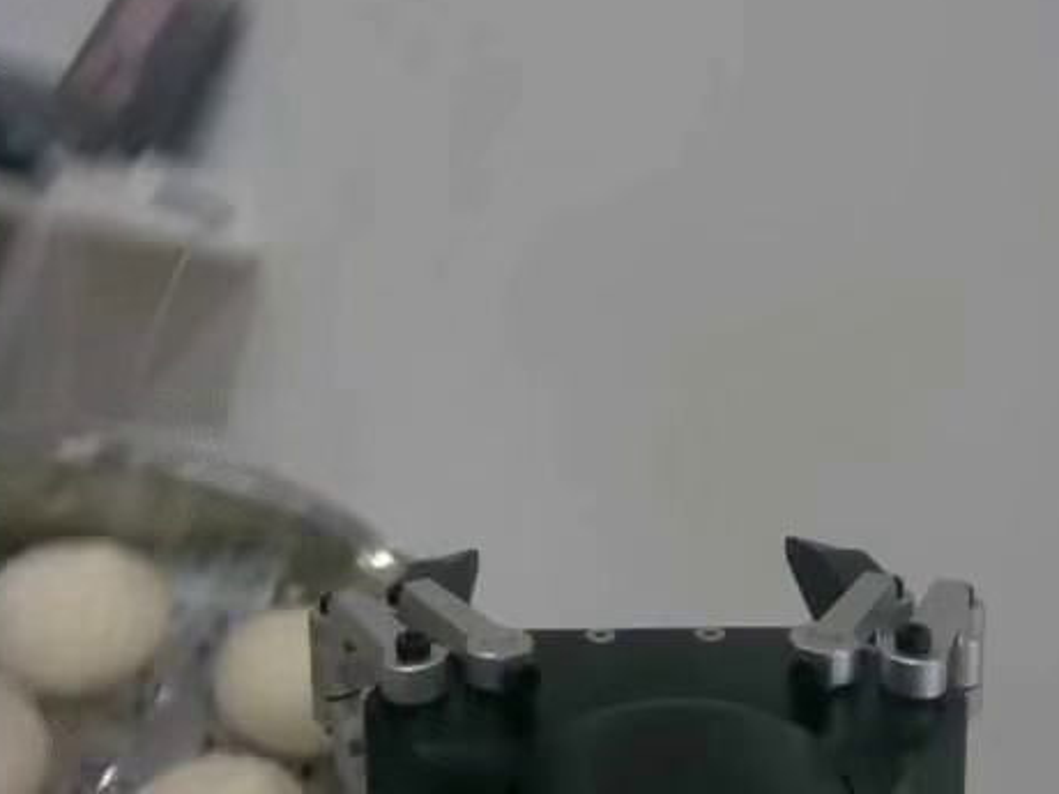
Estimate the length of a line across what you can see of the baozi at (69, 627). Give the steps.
True span ≈ 6.8 cm
Edges: (69, 541), (69, 693)
Span in pixels = 693 - 541 = 152 px
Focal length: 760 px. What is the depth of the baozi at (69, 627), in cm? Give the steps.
Depth = focal length * true span / span in pixels = 760 * 6.8 / 152 = 34.0 cm
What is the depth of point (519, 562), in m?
0.610
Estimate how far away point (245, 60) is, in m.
0.948
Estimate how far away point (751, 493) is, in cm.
50.7
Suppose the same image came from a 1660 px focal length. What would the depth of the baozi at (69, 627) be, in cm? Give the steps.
Depth = focal length * true span / span in pixels = 1660 * 6.8 / 152 = 74.3 cm
